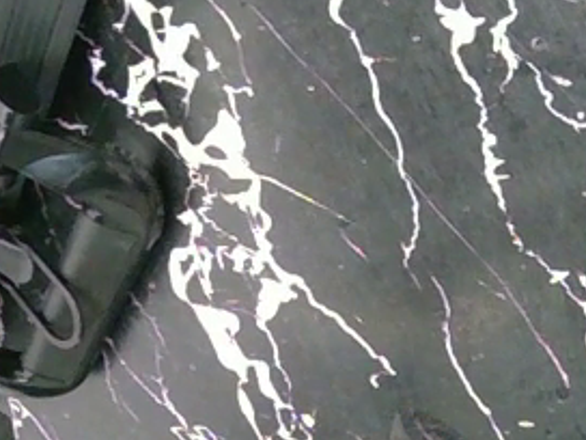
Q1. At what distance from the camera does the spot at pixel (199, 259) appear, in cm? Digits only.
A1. 32.0

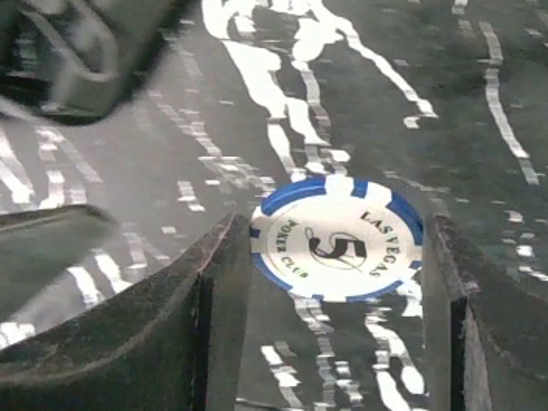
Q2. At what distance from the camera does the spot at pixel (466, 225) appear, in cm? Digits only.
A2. 22.8

